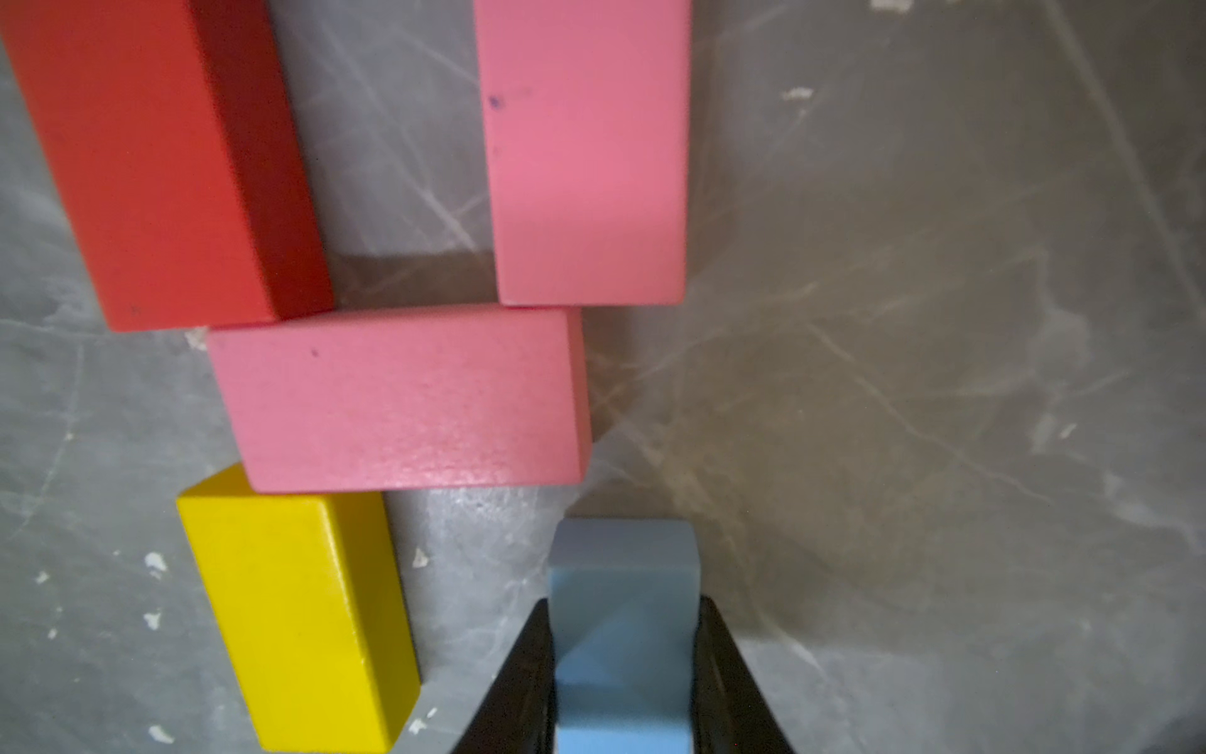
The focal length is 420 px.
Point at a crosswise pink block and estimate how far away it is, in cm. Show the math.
Position in the image: (399, 399)
Edges: (396, 309), (402, 489)
Apparent size = √((402 − 396)² + (489 − 309)²) = 180 px
Actual size ≈ 3.0 cm
Depth = focal length × actual size / apparent size = 420 × 3.0 / 180 = 7.0 cm
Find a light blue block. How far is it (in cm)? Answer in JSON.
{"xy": [623, 573], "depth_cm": 7.7}
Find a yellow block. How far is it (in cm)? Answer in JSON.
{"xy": [300, 621], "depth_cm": 8.6}
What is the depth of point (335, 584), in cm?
8.3
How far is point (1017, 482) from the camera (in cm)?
8.5
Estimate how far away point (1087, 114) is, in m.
0.068
